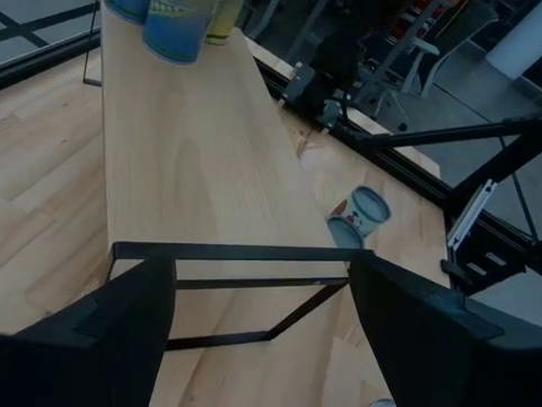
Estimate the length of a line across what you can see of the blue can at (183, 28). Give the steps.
True size ≈ 6.2 cm
Endpoints: (147, 19), (205, 34)
Apparent size = √((205 − 147)² + (34 − 19)²) = 60 px
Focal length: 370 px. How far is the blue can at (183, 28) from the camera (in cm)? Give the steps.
Depth = focal length × true size ÷ apparent size = 370 × 6.2 ÷ 60 = 38.2 cm
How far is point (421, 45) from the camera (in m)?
2.816
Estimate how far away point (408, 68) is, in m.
3.077
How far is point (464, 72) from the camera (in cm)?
438.7
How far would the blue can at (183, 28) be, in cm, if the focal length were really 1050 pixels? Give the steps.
Depth = focal length × true size ÷ apparent size = 1050 × 6.2 ÷ 60 = 108.5 cm
